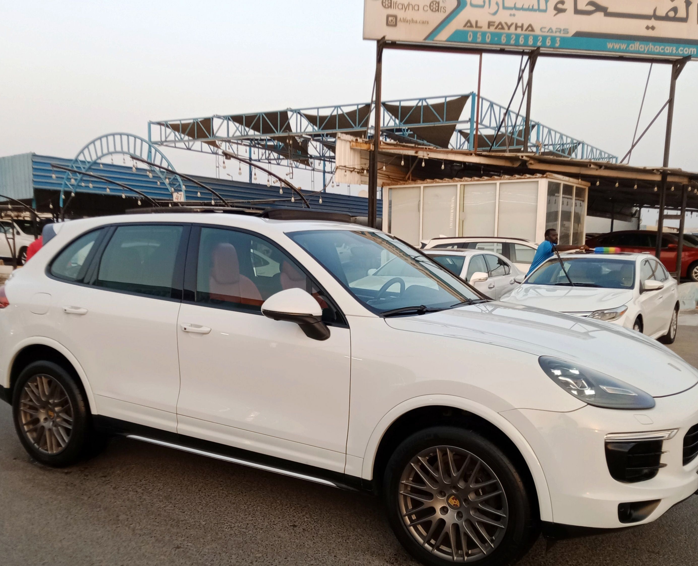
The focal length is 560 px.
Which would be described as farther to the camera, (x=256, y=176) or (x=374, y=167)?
(x=256, y=176)

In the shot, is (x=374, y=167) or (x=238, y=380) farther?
(x=374, y=167)

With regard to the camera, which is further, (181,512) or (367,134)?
(367,134)

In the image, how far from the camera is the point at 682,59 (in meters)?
16.2

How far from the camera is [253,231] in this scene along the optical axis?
130 inches

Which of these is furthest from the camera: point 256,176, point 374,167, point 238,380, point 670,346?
point 256,176

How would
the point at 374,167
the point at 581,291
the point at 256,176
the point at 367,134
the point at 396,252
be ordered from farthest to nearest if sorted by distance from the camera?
the point at 256,176, the point at 367,134, the point at 374,167, the point at 581,291, the point at 396,252

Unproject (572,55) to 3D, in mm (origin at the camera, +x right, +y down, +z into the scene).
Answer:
(6639, -6777, 16466)

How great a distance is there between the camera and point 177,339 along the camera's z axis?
327 cm

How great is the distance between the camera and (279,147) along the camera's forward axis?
114ft

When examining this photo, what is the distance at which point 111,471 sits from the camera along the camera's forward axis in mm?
3809

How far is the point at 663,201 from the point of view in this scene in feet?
50.2

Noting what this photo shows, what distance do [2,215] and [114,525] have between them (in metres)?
25.3

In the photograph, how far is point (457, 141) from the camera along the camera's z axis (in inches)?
1096

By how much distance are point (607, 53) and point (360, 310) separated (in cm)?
1679

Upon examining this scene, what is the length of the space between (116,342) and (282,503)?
144 cm

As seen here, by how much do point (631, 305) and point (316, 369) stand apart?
556 cm

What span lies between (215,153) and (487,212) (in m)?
23.6

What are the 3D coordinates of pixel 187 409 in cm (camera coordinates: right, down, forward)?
(-95, 74, 326)

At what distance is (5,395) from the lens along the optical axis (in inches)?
160

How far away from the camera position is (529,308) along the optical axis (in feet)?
11.7

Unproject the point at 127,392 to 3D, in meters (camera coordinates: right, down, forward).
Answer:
(-1.39, 0.69, 3.50)

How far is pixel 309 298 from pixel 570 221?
16.2 m
